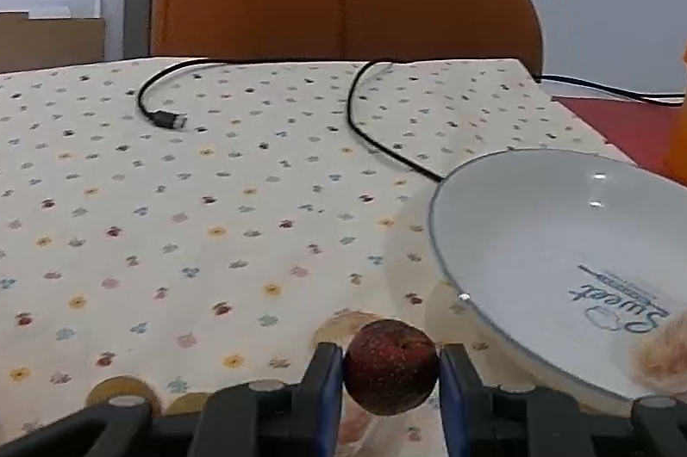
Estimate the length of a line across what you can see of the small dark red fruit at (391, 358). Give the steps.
Real size ≈ 2.2 cm
Edges: (391, 319), (391, 415)
Size in pixels = 415 - 319 = 96 px
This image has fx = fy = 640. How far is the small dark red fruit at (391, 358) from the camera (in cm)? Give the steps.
Depth = focal length × real size / size in pixels = 640 × 2.2 / 96 = 14.7 cm
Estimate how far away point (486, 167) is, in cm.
33.1
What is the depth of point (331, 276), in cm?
28.8
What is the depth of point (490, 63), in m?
0.581
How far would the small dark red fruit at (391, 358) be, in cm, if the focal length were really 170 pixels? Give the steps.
Depth = focal length × real size / size in pixels = 170 × 2.2 / 96 = 3.9 cm
